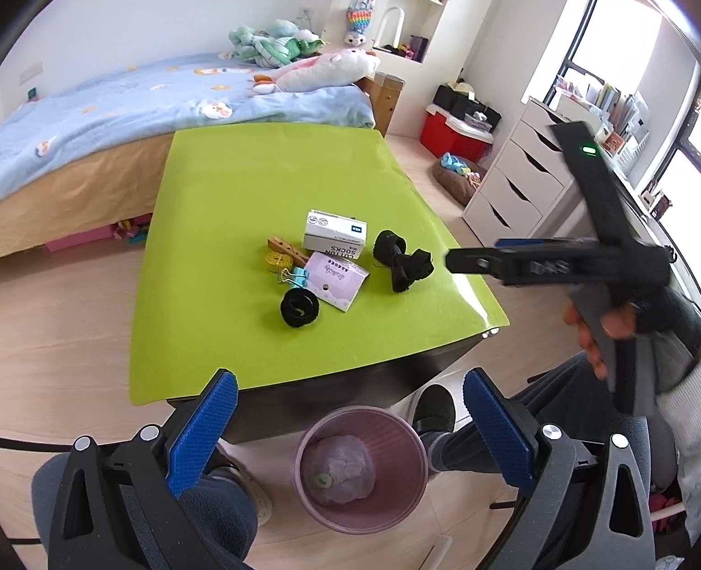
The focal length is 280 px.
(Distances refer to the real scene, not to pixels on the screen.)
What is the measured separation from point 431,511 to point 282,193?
726 millimetres

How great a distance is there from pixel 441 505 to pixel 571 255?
0.656 metres

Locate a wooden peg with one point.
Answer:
(286,250)

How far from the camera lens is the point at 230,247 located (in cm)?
31.0

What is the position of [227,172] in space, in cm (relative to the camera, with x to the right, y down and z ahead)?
(-20.0, -18.5, 40.1)

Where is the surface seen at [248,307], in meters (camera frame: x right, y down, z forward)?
(-0.103, 0.022, 0.270)

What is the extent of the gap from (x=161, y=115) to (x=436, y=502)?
44.19 inches

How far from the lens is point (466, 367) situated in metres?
0.746

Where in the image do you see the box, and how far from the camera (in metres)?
(334,232), 0.287 metres

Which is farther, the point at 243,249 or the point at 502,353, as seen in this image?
the point at 502,353

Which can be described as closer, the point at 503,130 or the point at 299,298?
the point at 299,298

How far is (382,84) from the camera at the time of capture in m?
0.573

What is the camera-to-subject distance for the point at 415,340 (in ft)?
0.966

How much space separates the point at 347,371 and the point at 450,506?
0.557 m

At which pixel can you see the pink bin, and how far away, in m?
(361, 471), 0.482 m

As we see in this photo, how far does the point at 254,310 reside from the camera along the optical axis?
27.0 cm

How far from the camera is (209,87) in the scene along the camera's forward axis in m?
0.665

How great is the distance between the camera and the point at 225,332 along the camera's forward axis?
24.7 cm

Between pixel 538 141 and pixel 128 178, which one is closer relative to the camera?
pixel 128 178

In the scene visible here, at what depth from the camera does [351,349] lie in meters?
0.270
